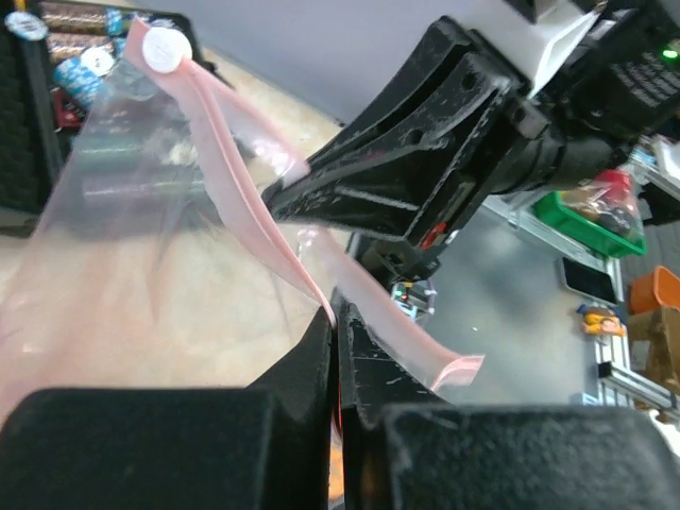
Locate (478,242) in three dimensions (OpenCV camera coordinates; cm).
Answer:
(24.8, -2.2, 82.2)

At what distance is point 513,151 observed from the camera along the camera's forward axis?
0.21 m

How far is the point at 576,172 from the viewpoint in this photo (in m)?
0.27

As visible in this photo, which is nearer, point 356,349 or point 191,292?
point 356,349

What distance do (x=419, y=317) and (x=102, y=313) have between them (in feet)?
1.39

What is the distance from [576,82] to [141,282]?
0.48m

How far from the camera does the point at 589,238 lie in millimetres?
929

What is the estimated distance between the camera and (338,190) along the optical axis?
22.9 cm

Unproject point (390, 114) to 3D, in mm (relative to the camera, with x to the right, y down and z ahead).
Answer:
(24, -68, 222)

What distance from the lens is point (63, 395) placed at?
1.37 inches

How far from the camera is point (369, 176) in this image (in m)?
0.23

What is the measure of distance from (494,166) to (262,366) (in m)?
0.41

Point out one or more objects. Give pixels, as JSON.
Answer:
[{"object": "pale pink zipper strip", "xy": [243, 203]}]

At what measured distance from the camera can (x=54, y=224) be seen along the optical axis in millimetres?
504

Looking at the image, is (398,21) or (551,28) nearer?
(551,28)

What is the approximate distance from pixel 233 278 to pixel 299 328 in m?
0.11

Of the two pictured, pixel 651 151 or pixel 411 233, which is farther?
pixel 651 151

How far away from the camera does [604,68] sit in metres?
0.23
